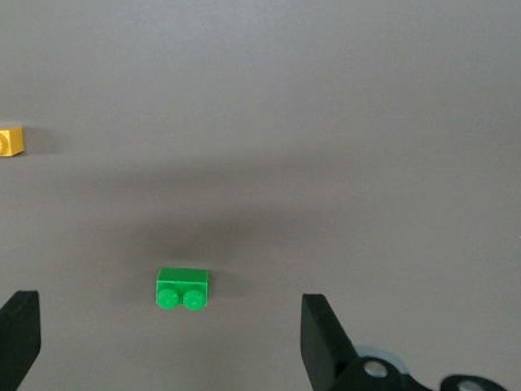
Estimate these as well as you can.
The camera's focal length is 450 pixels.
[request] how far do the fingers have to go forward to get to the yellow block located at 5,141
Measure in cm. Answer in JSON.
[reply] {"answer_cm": 35.1}
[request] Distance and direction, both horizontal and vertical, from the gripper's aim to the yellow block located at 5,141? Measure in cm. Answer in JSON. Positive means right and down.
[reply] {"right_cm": -21.6, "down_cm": -2.3}
